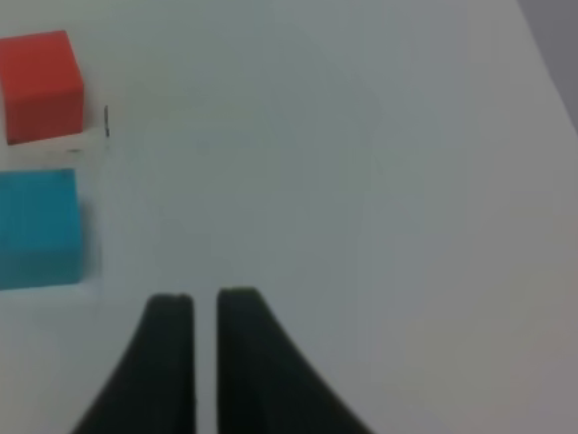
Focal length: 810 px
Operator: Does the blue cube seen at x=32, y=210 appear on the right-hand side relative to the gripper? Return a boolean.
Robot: False
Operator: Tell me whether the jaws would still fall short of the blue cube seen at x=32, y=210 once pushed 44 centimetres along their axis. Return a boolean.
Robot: False
